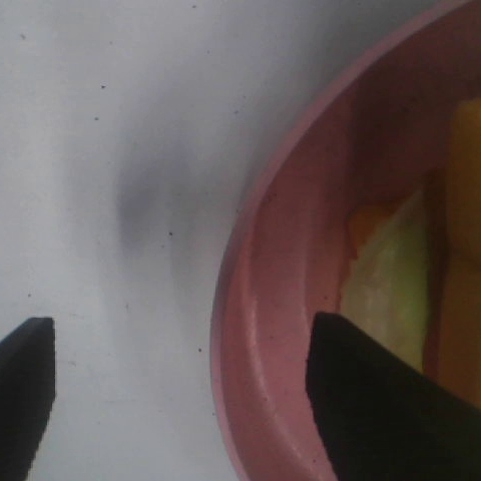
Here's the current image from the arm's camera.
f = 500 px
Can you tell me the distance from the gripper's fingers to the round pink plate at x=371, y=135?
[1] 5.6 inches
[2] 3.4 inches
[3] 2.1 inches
2
